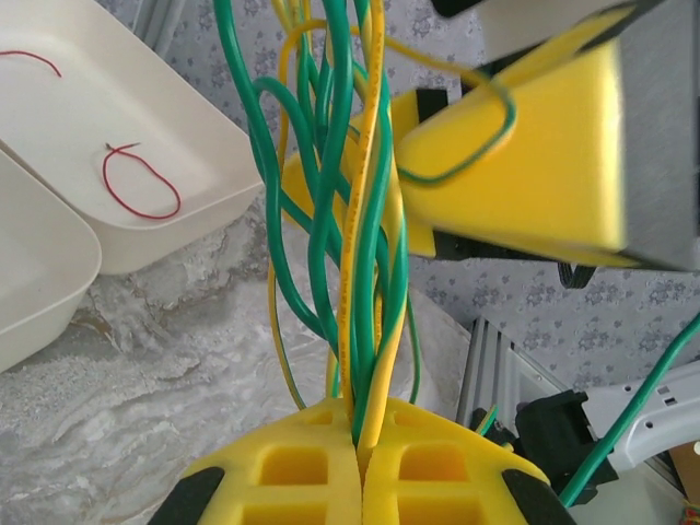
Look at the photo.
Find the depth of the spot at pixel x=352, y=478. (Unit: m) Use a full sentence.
In camera coordinates, the spot at pixel x=352, y=478 has a depth of 0.061 m.
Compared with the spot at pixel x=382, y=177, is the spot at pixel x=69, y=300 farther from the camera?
Yes.
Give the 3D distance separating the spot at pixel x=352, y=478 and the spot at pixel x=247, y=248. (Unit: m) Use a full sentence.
The actual distance between the spot at pixel x=352, y=478 and the spot at pixel x=247, y=248 is close to 0.470 m.
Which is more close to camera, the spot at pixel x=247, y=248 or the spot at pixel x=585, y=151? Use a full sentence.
Looking at the spot at pixel x=247, y=248 and the spot at pixel x=585, y=151, the camera sits closer to the spot at pixel x=585, y=151.
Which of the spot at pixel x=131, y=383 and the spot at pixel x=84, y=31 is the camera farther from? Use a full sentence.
Of the spot at pixel x=131, y=383 and the spot at pixel x=84, y=31, the one with the larger depth is the spot at pixel x=84, y=31.
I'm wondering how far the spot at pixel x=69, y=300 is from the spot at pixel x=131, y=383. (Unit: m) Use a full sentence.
The Euclidean distance from the spot at pixel x=131, y=383 to the spot at pixel x=69, y=300 measures 0.095 m.
